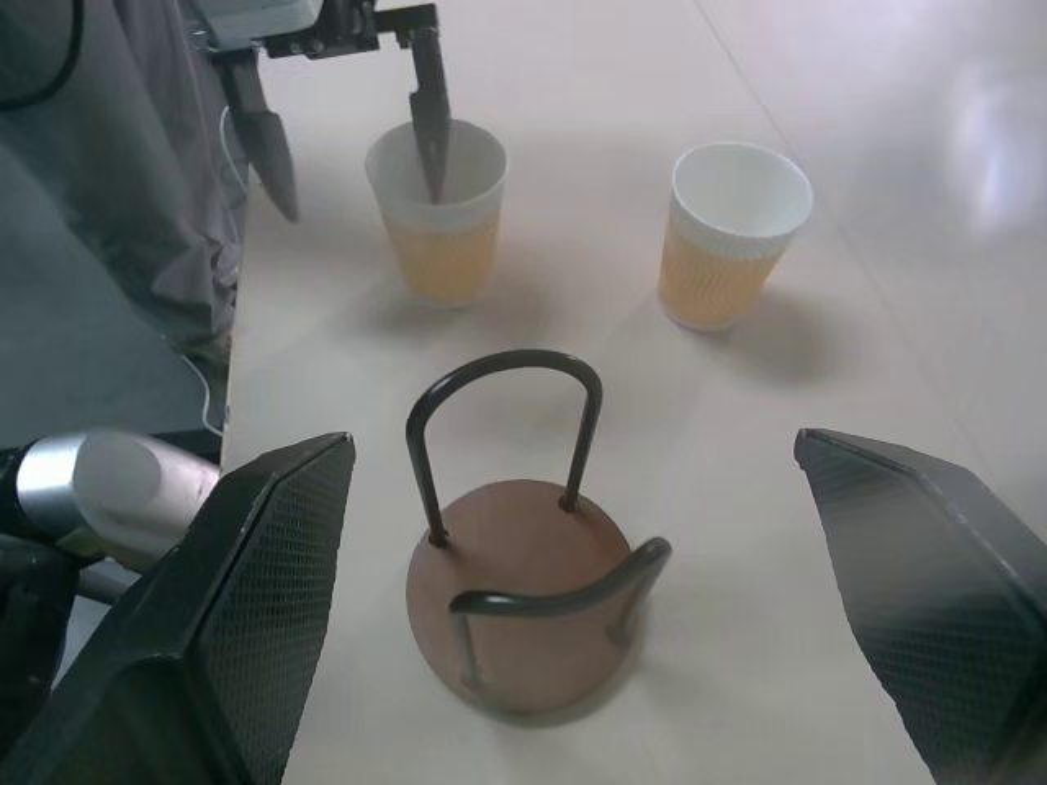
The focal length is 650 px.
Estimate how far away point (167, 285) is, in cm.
101.2
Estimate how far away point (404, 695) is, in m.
0.268
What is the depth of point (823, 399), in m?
0.356
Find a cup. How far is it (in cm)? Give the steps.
Location: (743, 197)
Edges: (725, 326), (748, 144)
Apparent span = √((748 − 725)² + (326 − 144)²) = 183 px
True span ≈ 9.9 cm
Depth = focal length × true span ÷ apparent span = 650 × 9.9 ÷ 183 = 35.2 cm
